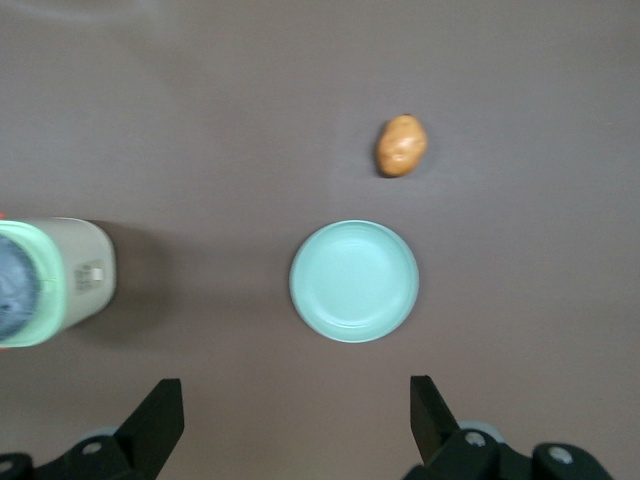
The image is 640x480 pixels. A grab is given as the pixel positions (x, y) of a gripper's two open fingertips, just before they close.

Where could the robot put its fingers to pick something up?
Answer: [[374, 135], [424, 160]]

